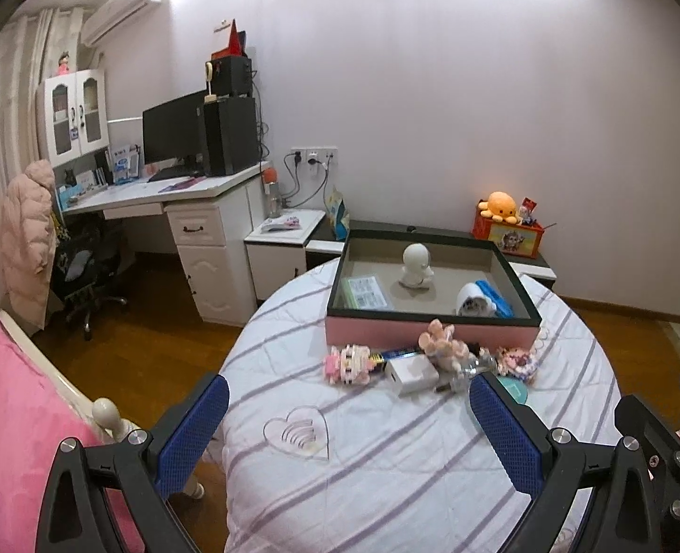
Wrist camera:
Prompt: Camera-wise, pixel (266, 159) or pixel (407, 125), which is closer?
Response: pixel (407, 125)

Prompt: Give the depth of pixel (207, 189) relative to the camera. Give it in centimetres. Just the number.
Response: 103.7

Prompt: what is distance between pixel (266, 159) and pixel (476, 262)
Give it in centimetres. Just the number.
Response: 131.0

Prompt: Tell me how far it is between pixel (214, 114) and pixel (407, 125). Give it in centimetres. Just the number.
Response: 89.7

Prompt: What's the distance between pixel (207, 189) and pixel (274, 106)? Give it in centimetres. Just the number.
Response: 62.7

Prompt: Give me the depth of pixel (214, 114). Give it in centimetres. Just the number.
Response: 105.1

